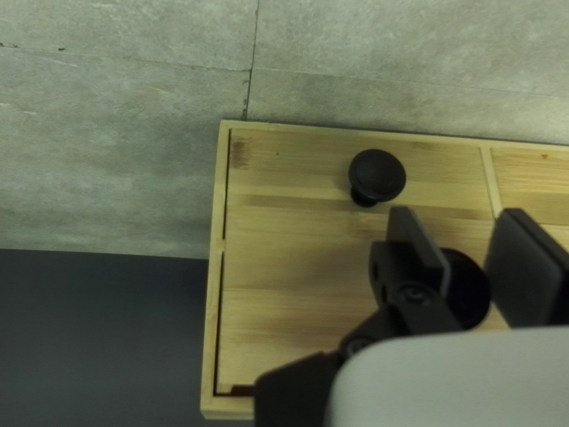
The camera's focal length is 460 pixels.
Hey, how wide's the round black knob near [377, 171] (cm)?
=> 2.7 cm
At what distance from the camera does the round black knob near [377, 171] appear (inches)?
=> 9.0 in
